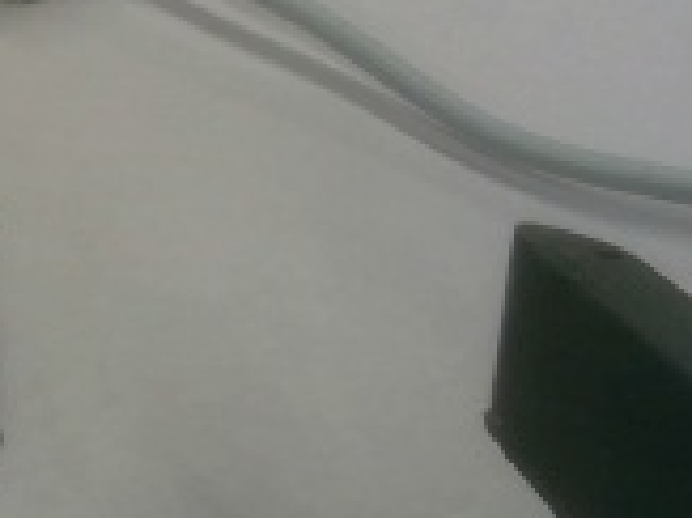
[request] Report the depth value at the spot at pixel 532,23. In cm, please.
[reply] It's roughly 24.8 centimeters from the lens.
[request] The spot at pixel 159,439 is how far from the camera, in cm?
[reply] I'd estimate 16.9 centimeters.
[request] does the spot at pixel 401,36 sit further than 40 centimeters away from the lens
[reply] No.
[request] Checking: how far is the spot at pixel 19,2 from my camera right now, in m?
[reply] I'd estimate 0.234 meters.
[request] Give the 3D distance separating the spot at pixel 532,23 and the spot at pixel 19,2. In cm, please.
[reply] About 13.5 centimeters.
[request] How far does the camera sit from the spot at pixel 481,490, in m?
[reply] I'd estimate 0.172 meters.
